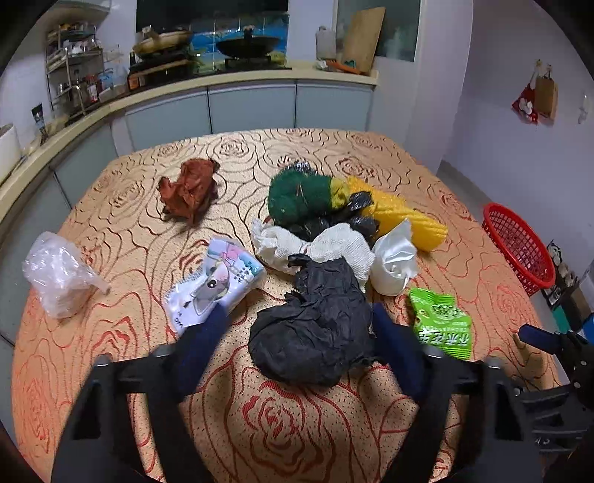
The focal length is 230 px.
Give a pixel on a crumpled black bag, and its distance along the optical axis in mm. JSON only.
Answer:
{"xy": [312, 334], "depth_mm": 94}

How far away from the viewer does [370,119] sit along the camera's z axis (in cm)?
97.1

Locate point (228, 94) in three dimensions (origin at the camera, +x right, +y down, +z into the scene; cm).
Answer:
(-27.2, -60.3, 73.1)

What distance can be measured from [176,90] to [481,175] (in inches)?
94.52

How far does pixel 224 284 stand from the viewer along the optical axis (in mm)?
139

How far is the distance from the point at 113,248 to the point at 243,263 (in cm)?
18.5

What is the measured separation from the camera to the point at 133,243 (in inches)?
8.20

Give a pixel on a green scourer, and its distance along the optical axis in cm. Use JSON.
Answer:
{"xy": [301, 197], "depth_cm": 18.3}

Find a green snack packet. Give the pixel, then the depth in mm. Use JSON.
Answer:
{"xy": [442, 323], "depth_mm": 140}

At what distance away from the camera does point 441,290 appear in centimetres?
18.6

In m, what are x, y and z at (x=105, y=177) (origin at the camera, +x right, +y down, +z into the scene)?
(-0.381, -0.138, 0.320)

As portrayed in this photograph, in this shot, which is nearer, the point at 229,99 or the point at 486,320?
the point at 486,320

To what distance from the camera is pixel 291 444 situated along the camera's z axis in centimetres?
10.3

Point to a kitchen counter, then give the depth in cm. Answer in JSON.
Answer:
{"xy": [222, 78], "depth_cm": 67.8}

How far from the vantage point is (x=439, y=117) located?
75.3 cm

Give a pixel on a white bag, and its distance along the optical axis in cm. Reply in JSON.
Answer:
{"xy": [394, 260], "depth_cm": 13.7}

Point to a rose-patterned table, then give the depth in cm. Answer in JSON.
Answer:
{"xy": [297, 427], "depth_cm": 11.1}

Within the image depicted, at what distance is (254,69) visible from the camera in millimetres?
746

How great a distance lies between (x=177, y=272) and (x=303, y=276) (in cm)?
12.9

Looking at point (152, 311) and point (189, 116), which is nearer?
point (152, 311)

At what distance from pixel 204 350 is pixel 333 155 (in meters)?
0.355

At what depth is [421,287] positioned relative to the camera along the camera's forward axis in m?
0.189

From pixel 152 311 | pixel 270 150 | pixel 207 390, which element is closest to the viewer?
pixel 207 390
